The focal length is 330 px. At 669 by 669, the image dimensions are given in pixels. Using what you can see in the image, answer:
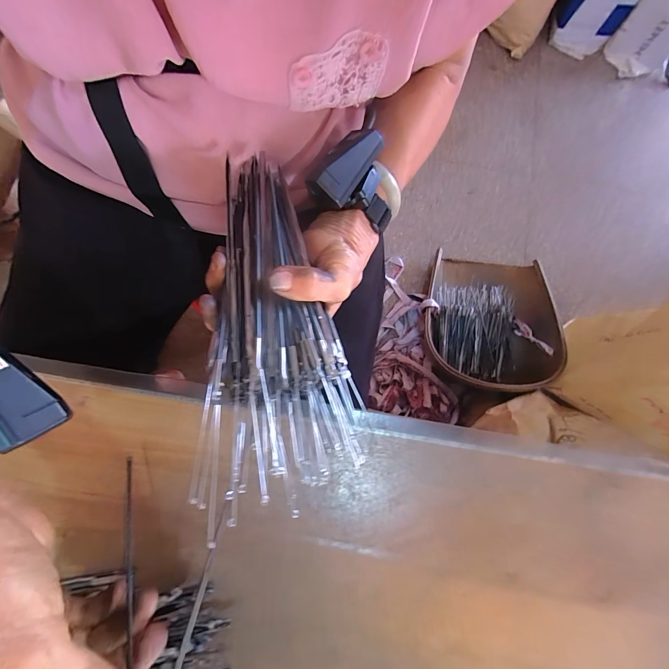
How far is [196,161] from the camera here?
267 millimetres

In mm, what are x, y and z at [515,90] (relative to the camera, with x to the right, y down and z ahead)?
(566, -764, 1020)

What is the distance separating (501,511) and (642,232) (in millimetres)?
1173

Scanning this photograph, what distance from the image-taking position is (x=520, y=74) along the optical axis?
1.022 metres

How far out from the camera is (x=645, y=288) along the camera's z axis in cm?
88.7

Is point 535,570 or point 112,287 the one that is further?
point 112,287

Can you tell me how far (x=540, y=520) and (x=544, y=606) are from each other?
5.9 centimetres

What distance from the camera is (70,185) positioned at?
325 millimetres

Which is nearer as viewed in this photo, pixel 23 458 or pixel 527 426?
pixel 23 458

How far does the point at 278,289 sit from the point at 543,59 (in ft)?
4.430

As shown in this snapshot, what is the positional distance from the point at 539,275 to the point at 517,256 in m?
0.086

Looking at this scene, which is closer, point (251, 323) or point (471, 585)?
point (251, 323)

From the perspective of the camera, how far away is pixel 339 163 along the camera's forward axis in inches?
9.99

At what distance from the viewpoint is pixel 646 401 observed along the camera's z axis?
528 mm

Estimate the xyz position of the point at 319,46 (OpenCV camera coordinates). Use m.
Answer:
(-0.010, -0.191, 0.216)

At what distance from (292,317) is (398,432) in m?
0.131

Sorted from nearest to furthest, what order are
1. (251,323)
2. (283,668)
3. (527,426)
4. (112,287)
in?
1. (251,323)
2. (283,668)
3. (112,287)
4. (527,426)

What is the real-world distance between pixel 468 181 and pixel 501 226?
0.171 metres

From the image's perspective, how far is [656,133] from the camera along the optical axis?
1047 millimetres

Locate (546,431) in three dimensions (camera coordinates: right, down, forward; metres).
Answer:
(0.420, 0.192, 0.646)

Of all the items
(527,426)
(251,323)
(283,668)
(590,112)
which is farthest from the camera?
(590,112)

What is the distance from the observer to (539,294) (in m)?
0.866

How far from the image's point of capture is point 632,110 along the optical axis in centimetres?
102.9
